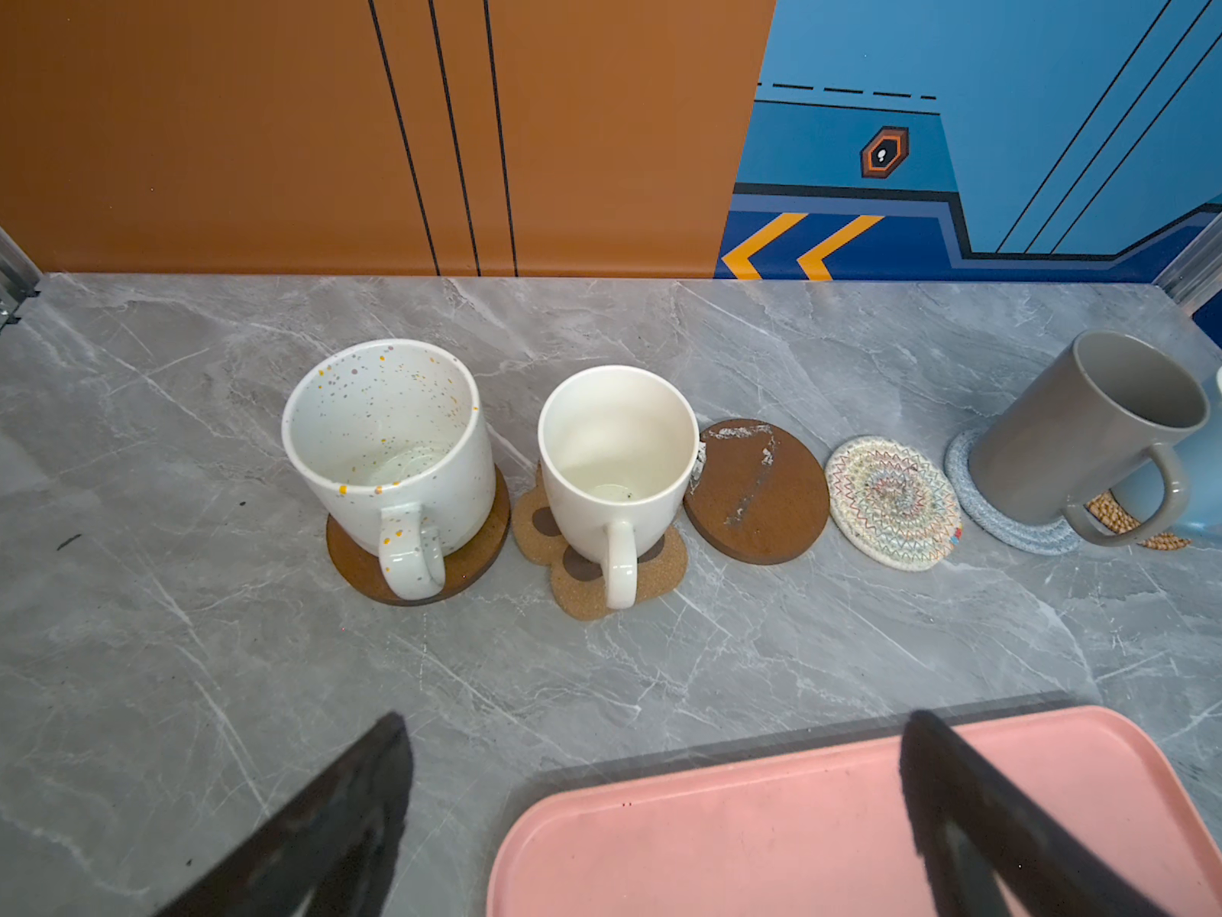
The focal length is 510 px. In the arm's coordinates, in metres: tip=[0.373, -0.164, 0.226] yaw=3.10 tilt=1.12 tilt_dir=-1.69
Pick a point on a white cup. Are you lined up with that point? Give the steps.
White cup: pixel (618, 453)
Spot straight below the gripper: (595, 823)
Error right in the image ≈ 0.001 m
Error up in the image ≈ 0.178 m
Image right, in the arm's axes = (cos(yaw), sin(yaw)) = (cos(3.10), sin(3.10)) = (-0.999, 0.042)
Image up, in the arm's axes = (-sin(yaw), cos(yaw)) = (-0.042, -0.999)
Move = error right × image right + error up × image up = 0.001 × (-0.999, 0.042) + 0.178 × (-0.042, -0.999) = (-0.008, -0.178) m
Target = tip + move = (0.373, -0.164) + (-0.008, -0.178) = (0.365, -0.342) m
Distance to move = √((-0.008)² + (-0.178)²) = 0.178 m
Lined up (within 0.02 m)? 0.178 ≥ 0.02, so no
